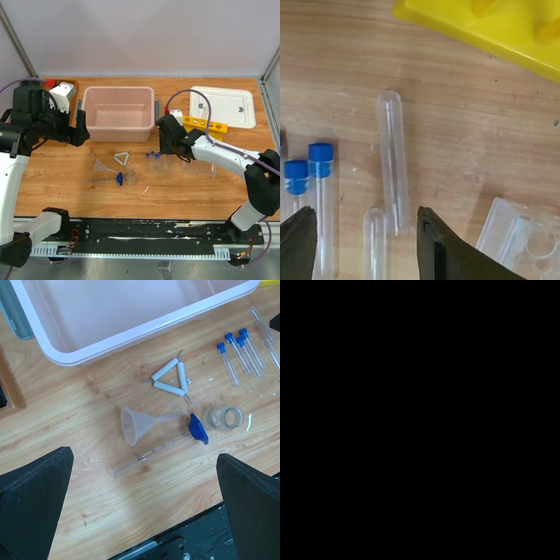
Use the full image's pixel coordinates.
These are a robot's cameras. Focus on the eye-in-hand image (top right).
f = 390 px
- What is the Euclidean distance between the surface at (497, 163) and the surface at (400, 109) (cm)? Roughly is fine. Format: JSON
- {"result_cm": 6}
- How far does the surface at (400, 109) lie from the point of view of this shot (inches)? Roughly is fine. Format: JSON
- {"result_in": 8}
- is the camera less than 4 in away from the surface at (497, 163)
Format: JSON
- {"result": false}
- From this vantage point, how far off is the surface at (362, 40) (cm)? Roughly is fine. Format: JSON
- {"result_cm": 20}
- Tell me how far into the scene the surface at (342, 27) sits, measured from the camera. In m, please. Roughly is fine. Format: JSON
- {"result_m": 0.20}
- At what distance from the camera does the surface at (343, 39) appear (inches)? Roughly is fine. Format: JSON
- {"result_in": 8}
